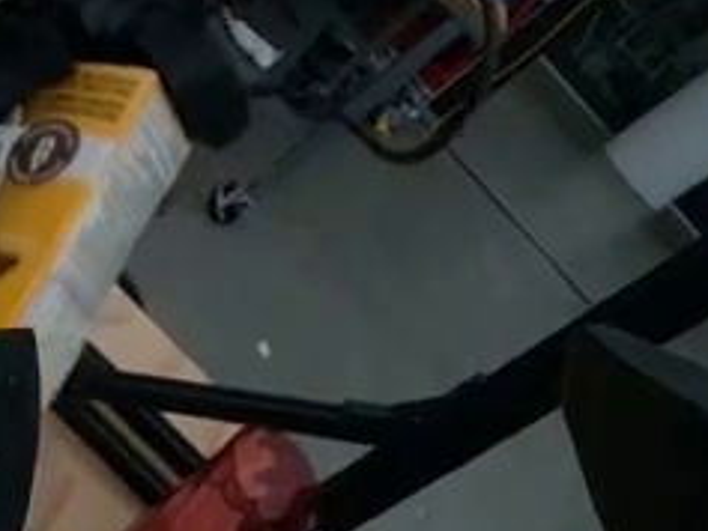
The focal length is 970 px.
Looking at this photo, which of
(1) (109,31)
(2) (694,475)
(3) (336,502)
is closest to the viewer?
(2) (694,475)

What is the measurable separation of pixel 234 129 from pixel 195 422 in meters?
0.499

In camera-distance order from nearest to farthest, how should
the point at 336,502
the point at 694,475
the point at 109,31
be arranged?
the point at 694,475 < the point at 109,31 < the point at 336,502

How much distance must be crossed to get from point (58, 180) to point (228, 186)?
8.837 ft

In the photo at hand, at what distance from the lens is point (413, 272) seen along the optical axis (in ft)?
12.686

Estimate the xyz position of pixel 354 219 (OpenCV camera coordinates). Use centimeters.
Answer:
(-1.2, -18.2, 375.6)

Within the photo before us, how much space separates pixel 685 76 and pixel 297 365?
328.6 cm

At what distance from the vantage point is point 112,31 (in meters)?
0.437

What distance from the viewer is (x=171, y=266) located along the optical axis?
8.647ft

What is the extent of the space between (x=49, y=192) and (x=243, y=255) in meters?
2.587

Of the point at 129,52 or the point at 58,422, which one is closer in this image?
the point at 129,52

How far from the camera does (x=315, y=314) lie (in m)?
3.097

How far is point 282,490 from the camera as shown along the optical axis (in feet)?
2.422

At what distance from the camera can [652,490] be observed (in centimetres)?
9.4

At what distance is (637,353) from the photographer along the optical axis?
0.332ft

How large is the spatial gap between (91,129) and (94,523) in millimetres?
452

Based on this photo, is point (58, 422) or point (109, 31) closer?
point (109, 31)

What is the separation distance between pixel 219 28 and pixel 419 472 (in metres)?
0.410

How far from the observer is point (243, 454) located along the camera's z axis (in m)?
0.738

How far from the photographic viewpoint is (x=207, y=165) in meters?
3.130

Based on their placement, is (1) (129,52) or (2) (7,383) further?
(1) (129,52)

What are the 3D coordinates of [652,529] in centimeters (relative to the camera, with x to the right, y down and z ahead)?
(2.7, 2.4, 9.5)

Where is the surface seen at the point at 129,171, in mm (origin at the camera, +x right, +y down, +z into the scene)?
(-96, -40, 403)
